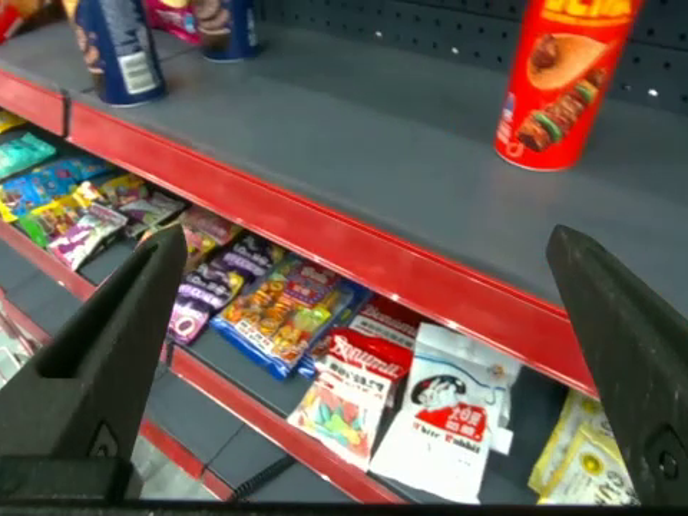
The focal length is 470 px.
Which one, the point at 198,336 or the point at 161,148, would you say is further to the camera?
the point at 198,336

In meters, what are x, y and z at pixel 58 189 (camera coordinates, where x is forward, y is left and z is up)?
(1.026, 0.632, 0.151)

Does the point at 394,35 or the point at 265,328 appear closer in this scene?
the point at 394,35

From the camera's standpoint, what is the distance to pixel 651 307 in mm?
96

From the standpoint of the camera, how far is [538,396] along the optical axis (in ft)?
2.275

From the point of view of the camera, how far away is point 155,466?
3.602 ft

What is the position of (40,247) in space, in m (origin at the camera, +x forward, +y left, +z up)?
(0.906, 0.593, 0.021)

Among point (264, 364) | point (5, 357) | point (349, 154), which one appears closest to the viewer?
point (349, 154)

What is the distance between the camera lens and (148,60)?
428 millimetres

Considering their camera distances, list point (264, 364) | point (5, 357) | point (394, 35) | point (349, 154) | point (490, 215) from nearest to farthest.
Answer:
1. point (490, 215)
2. point (349, 154)
3. point (394, 35)
4. point (264, 364)
5. point (5, 357)

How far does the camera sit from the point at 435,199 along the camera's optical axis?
0.341 meters

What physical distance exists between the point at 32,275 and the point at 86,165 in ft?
1.742

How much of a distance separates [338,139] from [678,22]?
30.9 centimetres

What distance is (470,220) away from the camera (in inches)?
12.68

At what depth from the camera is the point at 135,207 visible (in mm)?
999

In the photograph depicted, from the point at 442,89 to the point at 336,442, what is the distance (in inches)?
17.90

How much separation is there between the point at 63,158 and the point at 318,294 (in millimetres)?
821

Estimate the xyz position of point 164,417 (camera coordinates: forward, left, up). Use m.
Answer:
(1.088, 0.418, -0.374)

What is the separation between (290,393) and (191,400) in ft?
1.718

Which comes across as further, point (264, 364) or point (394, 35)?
point (264, 364)

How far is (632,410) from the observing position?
0.092m

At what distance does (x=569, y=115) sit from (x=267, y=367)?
53.0 centimetres

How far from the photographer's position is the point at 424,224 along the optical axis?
31.7cm
